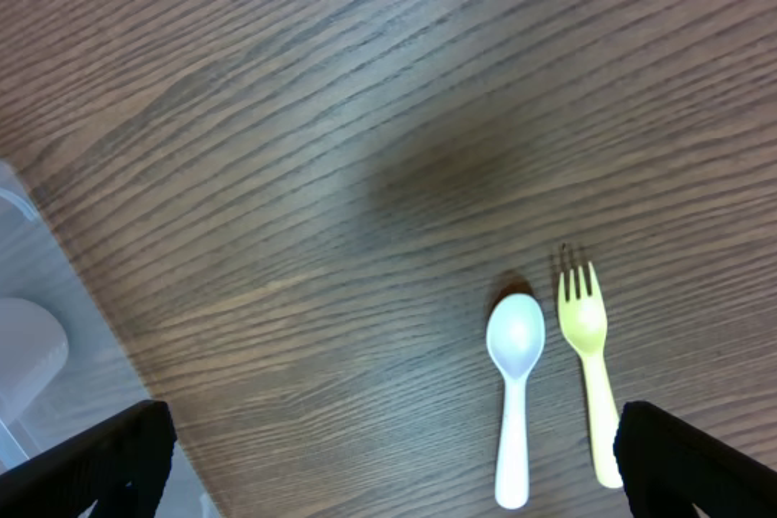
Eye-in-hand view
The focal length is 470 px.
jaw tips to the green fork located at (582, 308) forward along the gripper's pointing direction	15 centimetres
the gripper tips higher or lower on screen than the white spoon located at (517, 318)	lower
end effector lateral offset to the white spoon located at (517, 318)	7 centimetres right
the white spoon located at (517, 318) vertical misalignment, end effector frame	7 centimetres down
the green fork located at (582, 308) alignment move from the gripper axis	11 centimetres right, 6 centimetres down
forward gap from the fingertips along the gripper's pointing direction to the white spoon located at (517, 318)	15 centimetres
